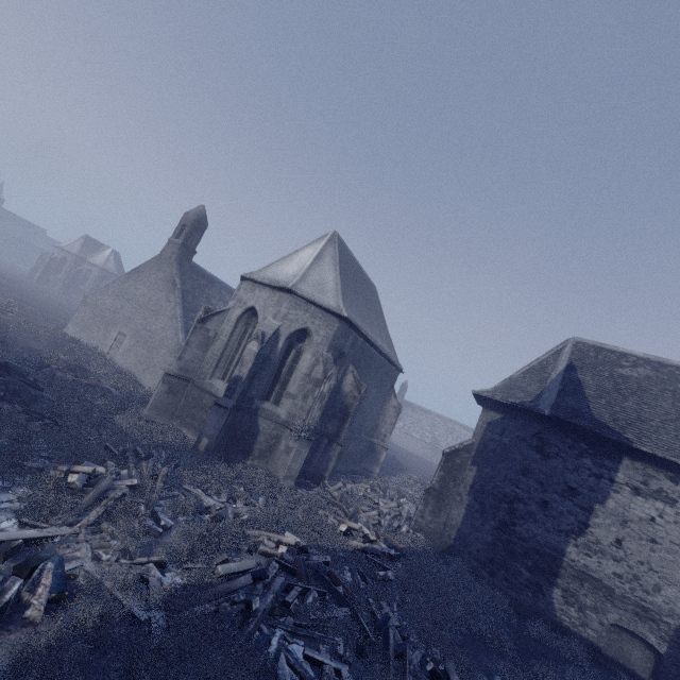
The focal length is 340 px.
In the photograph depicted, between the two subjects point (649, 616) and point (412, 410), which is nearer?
point (649, 616)

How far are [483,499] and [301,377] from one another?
9.27m

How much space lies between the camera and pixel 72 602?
4957 mm

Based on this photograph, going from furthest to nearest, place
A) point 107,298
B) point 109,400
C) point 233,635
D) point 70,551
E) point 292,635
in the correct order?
point 107,298 → point 109,400 → point 292,635 → point 70,551 → point 233,635

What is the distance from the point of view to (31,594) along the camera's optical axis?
4.79 metres

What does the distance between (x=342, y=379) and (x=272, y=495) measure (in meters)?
6.79

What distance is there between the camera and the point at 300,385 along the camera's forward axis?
14.8 metres

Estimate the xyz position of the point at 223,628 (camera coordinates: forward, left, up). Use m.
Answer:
(5.72, 1.96, -4.85)

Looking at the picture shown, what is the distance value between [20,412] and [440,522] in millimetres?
16093

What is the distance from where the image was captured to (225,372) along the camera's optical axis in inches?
597

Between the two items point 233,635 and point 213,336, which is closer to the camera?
point 233,635

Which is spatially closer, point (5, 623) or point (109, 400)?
point (5, 623)

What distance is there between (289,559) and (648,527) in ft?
39.3

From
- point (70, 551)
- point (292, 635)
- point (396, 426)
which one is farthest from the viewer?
point (396, 426)

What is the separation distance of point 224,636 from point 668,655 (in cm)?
1382

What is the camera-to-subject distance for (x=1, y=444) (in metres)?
7.98

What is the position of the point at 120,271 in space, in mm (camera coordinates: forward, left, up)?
(71312, 46019, 14374)

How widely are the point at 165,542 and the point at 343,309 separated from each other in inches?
430

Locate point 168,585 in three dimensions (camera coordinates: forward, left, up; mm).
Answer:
(6047, 3052, -4375)

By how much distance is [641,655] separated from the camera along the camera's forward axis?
1084cm

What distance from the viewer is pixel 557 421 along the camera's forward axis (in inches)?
525

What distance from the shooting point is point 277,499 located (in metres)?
12.1

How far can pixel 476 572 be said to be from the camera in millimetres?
13188
